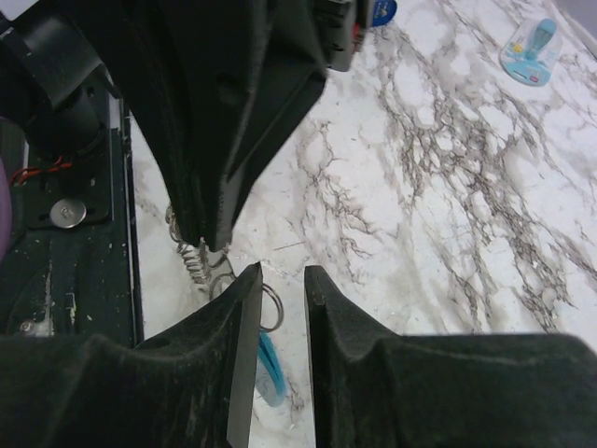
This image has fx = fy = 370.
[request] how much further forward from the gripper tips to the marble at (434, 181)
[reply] roughly 22.3 cm
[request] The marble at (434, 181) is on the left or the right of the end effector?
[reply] right
